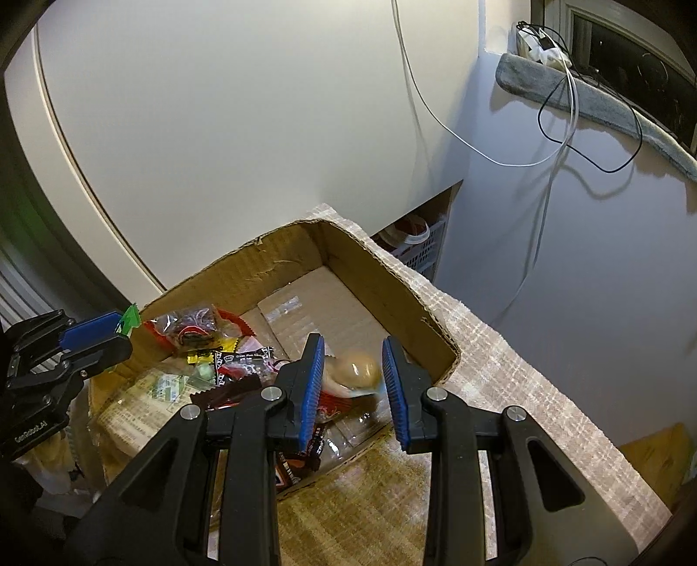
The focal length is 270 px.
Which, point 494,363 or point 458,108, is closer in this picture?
point 494,363

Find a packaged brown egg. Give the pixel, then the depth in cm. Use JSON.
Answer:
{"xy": [355, 370], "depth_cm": 13.2}

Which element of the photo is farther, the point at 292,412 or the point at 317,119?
the point at 317,119

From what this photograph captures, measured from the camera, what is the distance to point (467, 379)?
182 millimetres

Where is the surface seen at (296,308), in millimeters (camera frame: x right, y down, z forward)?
(-47, 29, 234)

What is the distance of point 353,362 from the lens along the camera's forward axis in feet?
0.44

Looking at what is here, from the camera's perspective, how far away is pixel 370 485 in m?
0.14

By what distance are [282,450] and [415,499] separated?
5.38 inches

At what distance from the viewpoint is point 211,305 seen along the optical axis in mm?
195

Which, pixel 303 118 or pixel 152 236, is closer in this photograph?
pixel 152 236

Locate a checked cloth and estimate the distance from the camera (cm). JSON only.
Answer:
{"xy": [514, 383], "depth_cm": 17.3}

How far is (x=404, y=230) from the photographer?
2.109 ft

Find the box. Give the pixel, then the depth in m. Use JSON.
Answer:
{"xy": [374, 278], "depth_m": 0.197}

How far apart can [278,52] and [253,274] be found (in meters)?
0.22

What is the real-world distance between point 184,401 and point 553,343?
78.2cm

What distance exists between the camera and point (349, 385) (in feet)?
0.42

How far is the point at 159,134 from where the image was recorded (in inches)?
6.69

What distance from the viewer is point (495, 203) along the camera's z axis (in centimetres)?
53.9

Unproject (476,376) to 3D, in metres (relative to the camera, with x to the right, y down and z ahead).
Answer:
(0.099, 0.080, 0.182)

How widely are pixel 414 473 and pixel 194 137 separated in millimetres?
331

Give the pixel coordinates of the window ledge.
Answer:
(583,94)

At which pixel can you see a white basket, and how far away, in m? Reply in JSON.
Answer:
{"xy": [420, 250], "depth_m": 0.675}
